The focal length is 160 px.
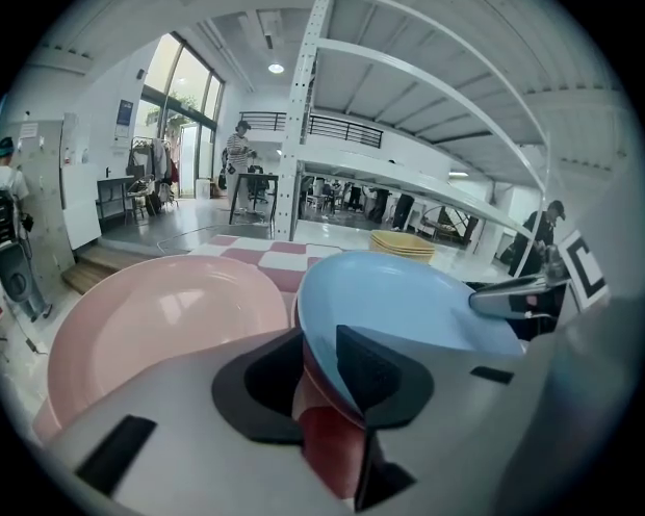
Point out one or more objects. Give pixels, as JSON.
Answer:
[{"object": "pink plate", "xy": [155, 326]}]

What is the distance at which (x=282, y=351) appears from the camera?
7.7cm

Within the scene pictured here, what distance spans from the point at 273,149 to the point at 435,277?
6661 mm

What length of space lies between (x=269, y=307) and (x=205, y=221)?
257.9 centimetres

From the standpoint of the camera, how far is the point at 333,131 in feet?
16.749

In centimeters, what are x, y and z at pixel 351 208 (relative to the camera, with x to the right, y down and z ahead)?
(91.3, -157.6, 481.7)

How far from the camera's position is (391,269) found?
21.6 centimetres

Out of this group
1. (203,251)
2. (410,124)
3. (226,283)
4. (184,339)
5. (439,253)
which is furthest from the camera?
(439,253)

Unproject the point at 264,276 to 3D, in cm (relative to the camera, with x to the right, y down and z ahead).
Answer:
(-7.0, 2.2, 18.3)

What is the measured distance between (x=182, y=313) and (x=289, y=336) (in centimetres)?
14.8

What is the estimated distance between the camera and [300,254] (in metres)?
0.347

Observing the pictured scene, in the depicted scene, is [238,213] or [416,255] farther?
[238,213]

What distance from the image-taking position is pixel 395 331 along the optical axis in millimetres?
158

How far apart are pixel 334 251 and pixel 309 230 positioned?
20.40 inches

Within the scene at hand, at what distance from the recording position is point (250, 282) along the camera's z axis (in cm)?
18.0

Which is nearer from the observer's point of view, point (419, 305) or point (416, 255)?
point (419, 305)

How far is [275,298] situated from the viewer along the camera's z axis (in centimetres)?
15.6

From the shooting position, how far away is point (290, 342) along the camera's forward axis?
8.3 cm
